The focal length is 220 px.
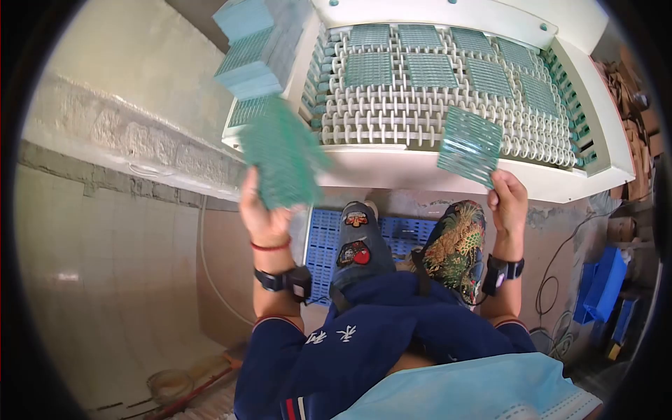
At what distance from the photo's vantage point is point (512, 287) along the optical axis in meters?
0.29

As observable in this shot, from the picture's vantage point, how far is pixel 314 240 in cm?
136.9

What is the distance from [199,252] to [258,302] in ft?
6.29

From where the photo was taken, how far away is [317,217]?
1378 mm

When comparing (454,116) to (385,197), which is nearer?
(454,116)

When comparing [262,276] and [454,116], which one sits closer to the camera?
[454,116]

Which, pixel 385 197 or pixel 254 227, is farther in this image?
pixel 385 197

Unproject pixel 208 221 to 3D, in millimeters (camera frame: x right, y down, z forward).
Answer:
(-1259, 89, 1735)

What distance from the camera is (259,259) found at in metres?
0.33

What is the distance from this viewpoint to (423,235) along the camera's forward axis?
46.26 inches

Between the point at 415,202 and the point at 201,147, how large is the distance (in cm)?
113.2

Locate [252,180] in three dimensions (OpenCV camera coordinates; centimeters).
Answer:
(-11.7, -4.0, 25.7)

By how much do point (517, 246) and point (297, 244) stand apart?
1313 millimetres

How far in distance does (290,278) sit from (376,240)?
1.140 feet

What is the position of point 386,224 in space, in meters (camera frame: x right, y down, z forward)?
(0.256, 0.076, 1.265)

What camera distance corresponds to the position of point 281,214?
299 mm

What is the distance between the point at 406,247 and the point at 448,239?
672 mm

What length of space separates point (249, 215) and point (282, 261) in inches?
3.68

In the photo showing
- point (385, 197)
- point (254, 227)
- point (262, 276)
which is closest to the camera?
point (254, 227)

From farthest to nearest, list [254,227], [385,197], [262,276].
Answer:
[385,197]
[262,276]
[254,227]

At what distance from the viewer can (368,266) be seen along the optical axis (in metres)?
0.55

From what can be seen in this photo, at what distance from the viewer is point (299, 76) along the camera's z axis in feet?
1.22

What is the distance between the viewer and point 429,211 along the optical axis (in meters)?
1.20
